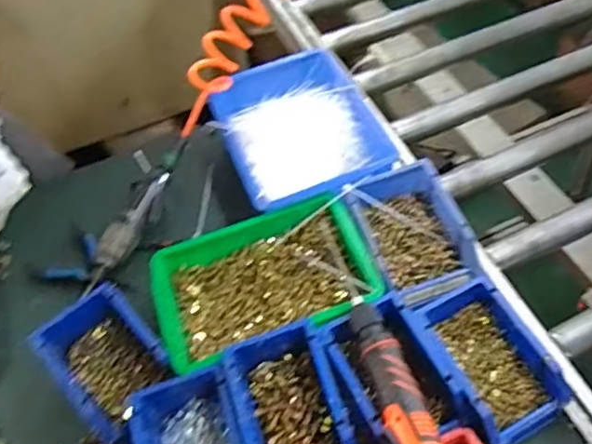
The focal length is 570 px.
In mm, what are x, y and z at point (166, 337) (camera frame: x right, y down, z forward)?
(-137, 128, 658)

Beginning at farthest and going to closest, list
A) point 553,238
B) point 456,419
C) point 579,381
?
point 553,238, point 579,381, point 456,419

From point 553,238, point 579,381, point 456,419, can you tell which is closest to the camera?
point 456,419

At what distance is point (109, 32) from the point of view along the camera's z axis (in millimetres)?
1647

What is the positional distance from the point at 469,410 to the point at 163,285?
0.38 metres

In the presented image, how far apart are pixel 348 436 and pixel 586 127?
68.2 centimetres

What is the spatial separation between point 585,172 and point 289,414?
1105 millimetres

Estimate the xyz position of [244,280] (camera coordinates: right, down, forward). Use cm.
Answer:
(-6.0, 7.5, 74.9)

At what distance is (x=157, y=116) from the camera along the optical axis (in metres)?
1.93

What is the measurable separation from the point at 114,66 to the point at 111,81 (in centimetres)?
5.0

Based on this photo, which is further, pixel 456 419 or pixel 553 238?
pixel 553 238

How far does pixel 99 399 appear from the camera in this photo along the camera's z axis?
26.40 inches

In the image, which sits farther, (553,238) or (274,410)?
(553,238)

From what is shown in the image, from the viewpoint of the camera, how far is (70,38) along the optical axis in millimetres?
1607

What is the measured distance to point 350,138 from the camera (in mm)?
858

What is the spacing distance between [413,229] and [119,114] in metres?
1.36

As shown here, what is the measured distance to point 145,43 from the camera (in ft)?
5.63

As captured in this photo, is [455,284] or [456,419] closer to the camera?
[456,419]

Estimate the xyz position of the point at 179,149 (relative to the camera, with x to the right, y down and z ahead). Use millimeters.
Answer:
(-167, -109, 892)

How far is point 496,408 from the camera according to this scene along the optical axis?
0.58m

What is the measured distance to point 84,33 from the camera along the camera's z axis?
5.308ft

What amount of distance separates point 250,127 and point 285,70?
0.13 m

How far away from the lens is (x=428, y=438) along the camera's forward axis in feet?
1.70
